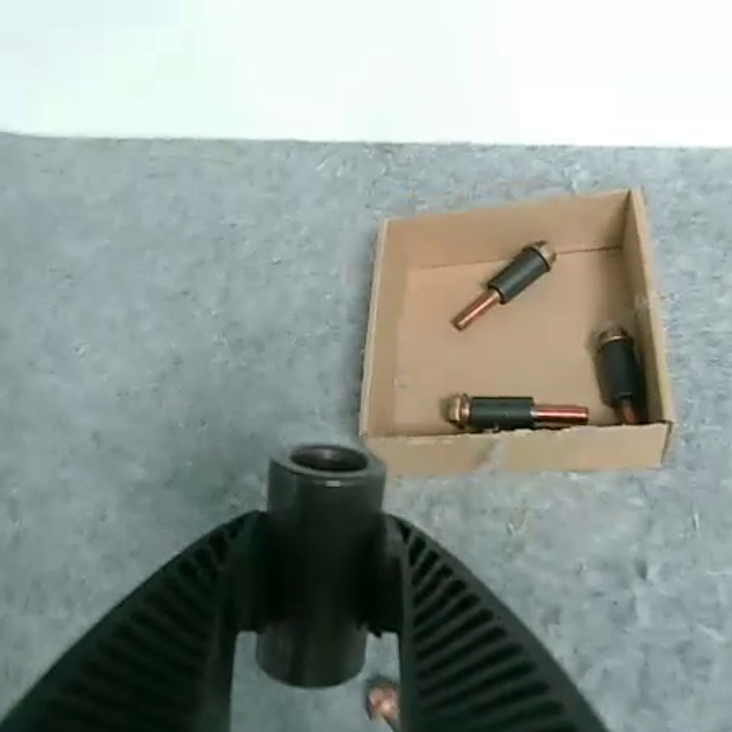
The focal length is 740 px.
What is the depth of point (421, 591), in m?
0.109
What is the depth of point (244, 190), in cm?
57.4
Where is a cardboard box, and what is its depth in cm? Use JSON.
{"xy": [528, 347], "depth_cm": 43.7}
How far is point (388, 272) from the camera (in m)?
0.446
